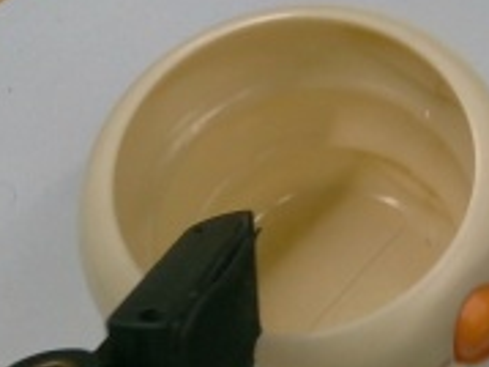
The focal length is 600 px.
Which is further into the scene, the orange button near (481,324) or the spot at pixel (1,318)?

the spot at pixel (1,318)

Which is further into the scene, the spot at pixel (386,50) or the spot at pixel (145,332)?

the spot at pixel (386,50)

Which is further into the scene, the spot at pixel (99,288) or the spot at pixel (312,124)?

the spot at pixel (312,124)

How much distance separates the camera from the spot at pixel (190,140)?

6.2 inches

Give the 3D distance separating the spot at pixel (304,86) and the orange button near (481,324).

3.2 inches

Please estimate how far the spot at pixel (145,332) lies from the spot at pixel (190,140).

3.6 inches

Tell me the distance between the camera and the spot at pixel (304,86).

6.4 inches

